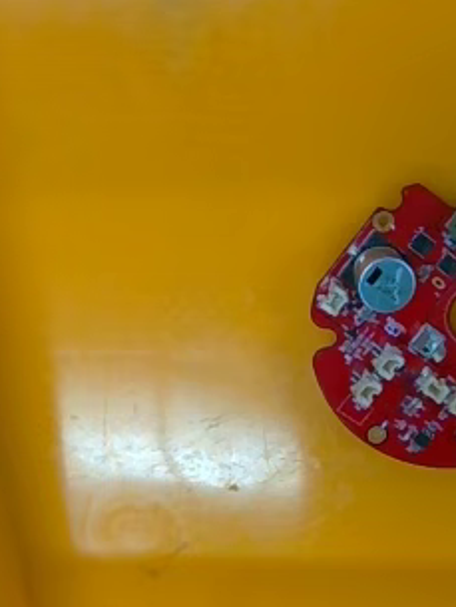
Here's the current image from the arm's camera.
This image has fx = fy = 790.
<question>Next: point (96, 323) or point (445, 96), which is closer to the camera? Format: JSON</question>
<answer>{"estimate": "point (445, 96)"}</answer>
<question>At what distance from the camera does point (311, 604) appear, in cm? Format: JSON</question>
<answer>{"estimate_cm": 30.5}</answer>
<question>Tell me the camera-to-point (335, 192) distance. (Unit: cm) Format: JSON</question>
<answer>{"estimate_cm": 23.2}</answer>
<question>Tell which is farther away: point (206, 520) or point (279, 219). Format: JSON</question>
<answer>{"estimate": "point (206, 520)"}</answer>
